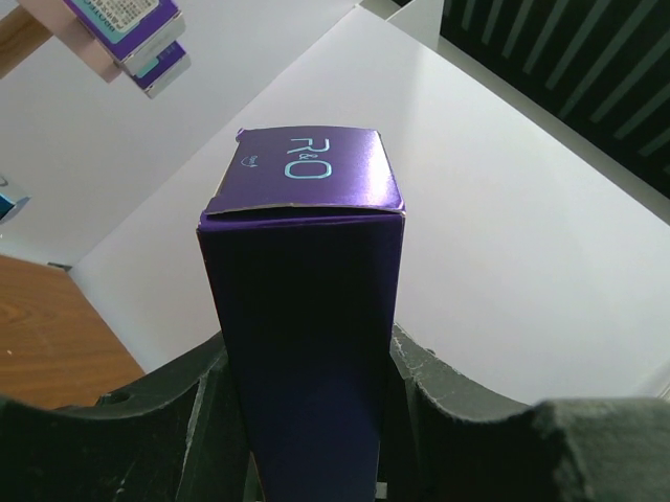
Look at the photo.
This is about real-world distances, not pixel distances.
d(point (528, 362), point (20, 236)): 38.5 inches
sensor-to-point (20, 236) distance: 29.7 inches
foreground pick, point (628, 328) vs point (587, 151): point (628, 328)
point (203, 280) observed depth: 34.8 inches
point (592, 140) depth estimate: 97.9 inches
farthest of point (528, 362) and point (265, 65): point (265, 65)
